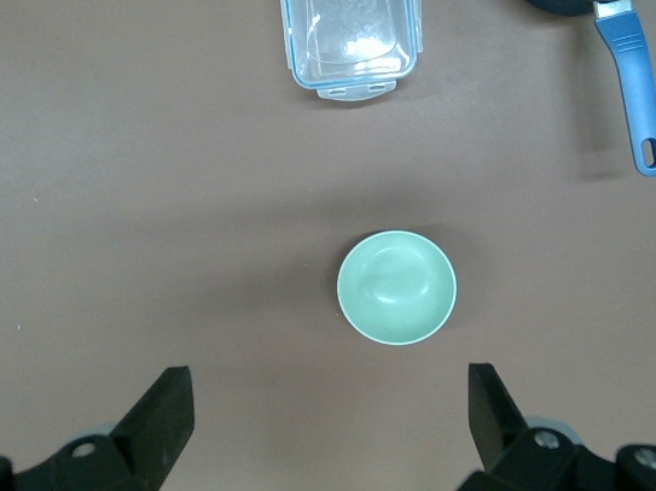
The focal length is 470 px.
Determine whether the green bowl is narrower than 110 millimetres.
=> no
